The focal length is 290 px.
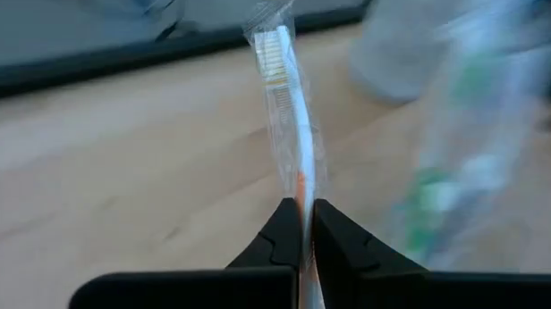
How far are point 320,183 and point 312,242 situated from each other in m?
0.16

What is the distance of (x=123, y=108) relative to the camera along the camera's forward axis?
25.4 centimetres

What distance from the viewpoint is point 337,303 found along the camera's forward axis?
72mm

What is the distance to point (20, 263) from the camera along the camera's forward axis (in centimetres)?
17.3

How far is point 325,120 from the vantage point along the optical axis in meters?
0.30

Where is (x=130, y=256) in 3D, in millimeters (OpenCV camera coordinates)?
(-95, 67, 188)

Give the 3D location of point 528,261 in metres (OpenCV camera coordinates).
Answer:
(0.230, 0.097, 0.257)

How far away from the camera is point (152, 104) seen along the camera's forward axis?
26.4 cm

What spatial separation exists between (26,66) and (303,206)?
10.71 inches

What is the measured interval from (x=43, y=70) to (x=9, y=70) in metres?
0.02

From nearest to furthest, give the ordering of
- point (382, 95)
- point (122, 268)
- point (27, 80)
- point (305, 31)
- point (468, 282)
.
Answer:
point (468, 282) → point (122, 268) → point (27, 80) → point (382, 95) → point (305, 31)

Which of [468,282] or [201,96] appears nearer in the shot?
[468,282]

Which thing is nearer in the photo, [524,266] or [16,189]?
[16,189]

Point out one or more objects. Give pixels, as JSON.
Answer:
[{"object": "wrapped toothbrush", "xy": [285, 94]}]

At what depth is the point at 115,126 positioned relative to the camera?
24.2cm

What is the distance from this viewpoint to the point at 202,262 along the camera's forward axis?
0.644ft

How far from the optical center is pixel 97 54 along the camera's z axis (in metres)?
0.26

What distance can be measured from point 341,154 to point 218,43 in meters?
0.18
